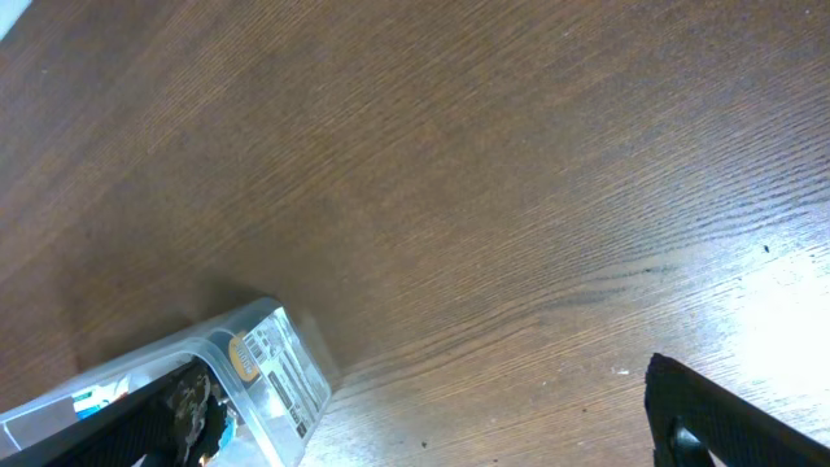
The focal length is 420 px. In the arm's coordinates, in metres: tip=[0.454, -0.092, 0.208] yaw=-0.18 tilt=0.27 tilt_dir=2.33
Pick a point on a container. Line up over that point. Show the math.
Container: pixel (247, 343)
Where the gripper would land: (480, 203)
Gap right in the picture ≈ -0.151 m
Gap up in the picture ≈ -0.093 m
Picture right, in the arm's axes = (cos(yaw), sin(yaw)) = (cos(-0.18), sin(-0.18)) = (0.984, -0.179)
Picture up, in the arm's axes = (-sin(yaw), cos(yaw)) = (0.179, 0.984)
Move = gap right × picture right + gap up × picture up = -0.151 × (0.984, -0.179) + (-0.093) × (0.179, 0.984) = (-0.165, -0.064) m
Target = tip + move = (0.454, -0.092) + (-0.165, -0.064) = (0.289, -0.156) m
Length of the move = √((-0.165)² + (-0.064)²) = 0.177 m
Lined up to begin with (within 0.02 m)? 0.177 ≥ 0.02, so no
